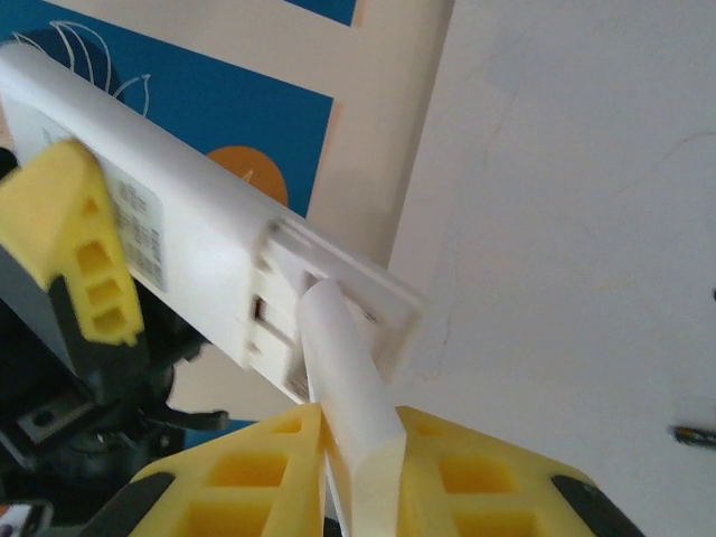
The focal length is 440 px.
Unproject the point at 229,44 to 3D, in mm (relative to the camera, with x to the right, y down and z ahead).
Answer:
(-180, -321, 624)

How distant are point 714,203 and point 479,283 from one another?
0.23 m

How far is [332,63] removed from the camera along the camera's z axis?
0.68m

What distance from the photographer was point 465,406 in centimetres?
44.7

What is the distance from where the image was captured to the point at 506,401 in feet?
1.30

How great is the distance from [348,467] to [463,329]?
42.6 centimetres

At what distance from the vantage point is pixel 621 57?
349 mm

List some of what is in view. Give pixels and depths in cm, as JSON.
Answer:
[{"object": "battery cover", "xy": [347, 392], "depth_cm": 7.4}]

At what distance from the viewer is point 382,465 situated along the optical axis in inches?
2.68

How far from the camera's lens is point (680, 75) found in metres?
0.30

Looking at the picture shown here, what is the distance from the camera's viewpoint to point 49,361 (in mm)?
162

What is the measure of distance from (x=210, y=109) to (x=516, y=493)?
670 millimetres

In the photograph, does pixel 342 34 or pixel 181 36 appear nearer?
pixel 181 36

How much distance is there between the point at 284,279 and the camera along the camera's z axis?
0.326 ft

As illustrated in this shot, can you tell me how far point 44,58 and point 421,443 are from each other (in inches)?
6.21

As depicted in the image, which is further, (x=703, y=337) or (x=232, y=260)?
(x=703, y=337)

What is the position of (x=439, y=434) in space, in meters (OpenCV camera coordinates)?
(0.014, 0.029, 0.076)

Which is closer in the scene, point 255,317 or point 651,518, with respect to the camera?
point 255,317
